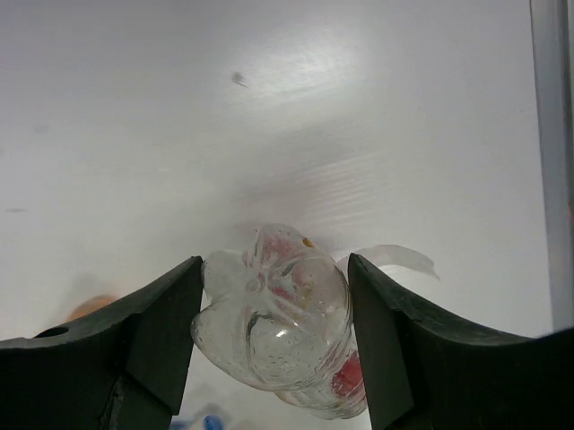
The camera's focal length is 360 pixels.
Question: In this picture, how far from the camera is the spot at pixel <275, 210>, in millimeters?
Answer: 304 mm.

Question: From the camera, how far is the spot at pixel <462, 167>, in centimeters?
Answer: 30.6 cm.

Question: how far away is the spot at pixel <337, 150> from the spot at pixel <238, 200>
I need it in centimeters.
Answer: 9.3 cm.

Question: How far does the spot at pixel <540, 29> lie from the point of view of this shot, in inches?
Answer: 11.1 in.

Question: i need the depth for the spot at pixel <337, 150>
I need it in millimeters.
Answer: 294 mm.

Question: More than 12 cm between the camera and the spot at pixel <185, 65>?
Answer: Yes.

